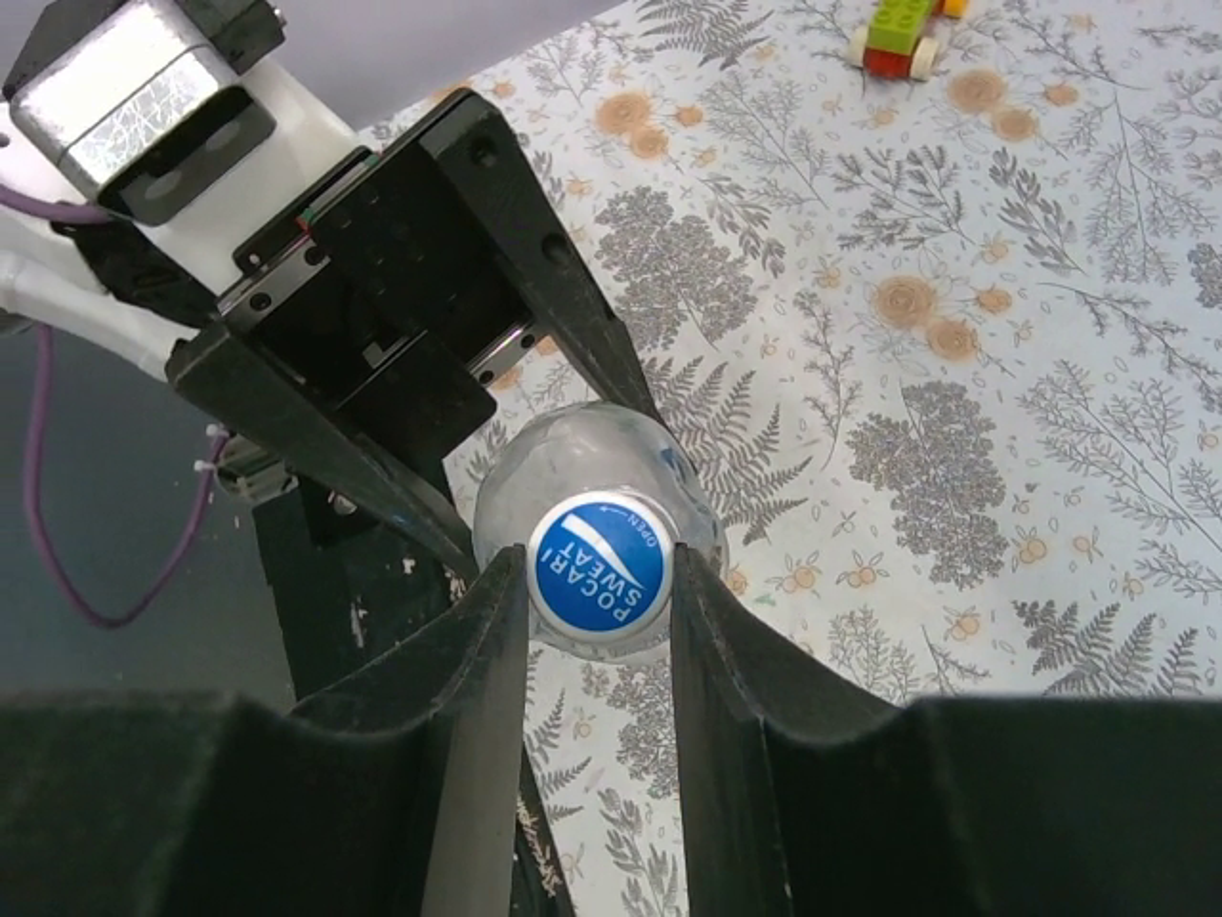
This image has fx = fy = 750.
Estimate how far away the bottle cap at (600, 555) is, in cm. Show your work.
Physical size ≈ 2.9 cm
Endpoints: (600, 491), (600, 642)
Apparent size = 642 - 491 = 151 px
Depth = focal length · physical size / apparent size = 750 · 2.9 / 151 = 14.4 cm
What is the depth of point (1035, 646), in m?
0.413
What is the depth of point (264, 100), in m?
0.190
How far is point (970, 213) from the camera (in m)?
0.510
